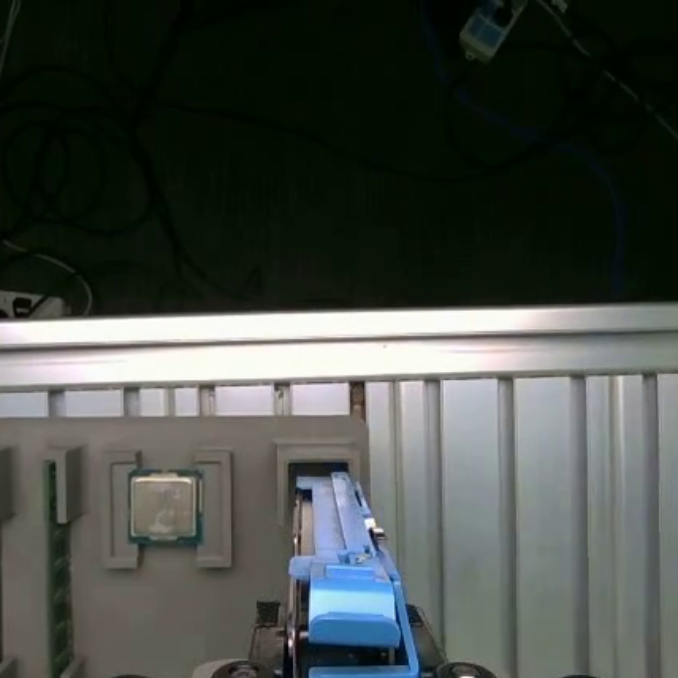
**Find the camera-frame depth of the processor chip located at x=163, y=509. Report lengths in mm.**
314

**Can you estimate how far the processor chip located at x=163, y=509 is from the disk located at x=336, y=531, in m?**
0.162

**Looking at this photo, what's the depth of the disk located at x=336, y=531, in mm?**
175

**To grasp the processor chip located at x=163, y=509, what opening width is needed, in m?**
0.034

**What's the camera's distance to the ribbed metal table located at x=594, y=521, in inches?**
13.4

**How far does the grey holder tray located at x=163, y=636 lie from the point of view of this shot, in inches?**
12.8

